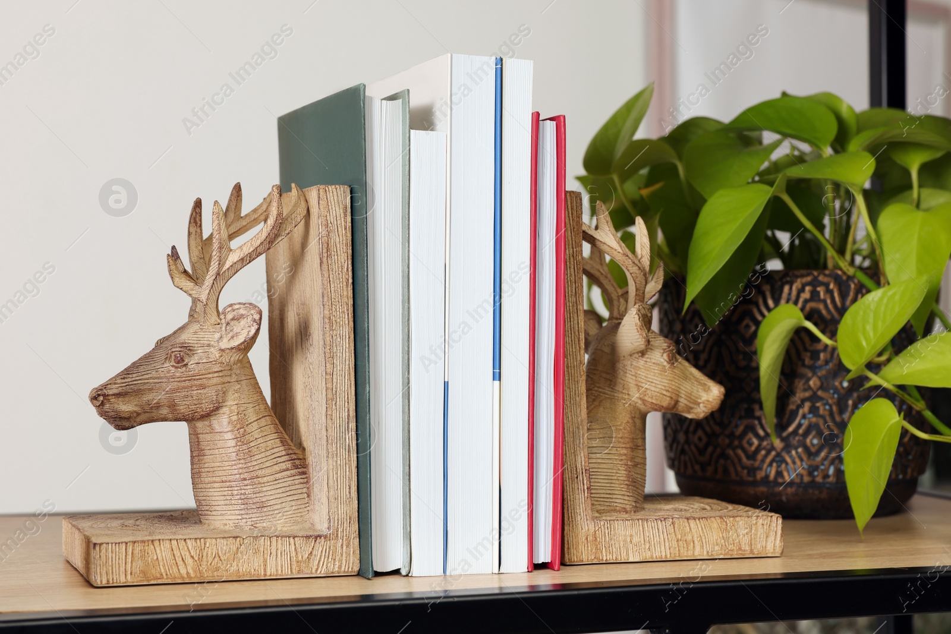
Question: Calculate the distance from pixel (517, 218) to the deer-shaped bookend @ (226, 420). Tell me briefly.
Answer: Around 0.163 m.

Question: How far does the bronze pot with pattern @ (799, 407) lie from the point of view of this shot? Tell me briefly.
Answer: 0.808 m.

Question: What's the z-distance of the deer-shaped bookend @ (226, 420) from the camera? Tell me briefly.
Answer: Close to 0.653 m.

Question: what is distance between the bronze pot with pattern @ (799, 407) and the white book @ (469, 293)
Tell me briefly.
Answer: Straight line: 0.247 m.

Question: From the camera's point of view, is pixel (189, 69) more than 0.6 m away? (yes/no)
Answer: Yes

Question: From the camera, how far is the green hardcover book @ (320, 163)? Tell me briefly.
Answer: Roughly 0.703 m.

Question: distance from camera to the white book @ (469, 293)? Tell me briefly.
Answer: Around 0.656 m.

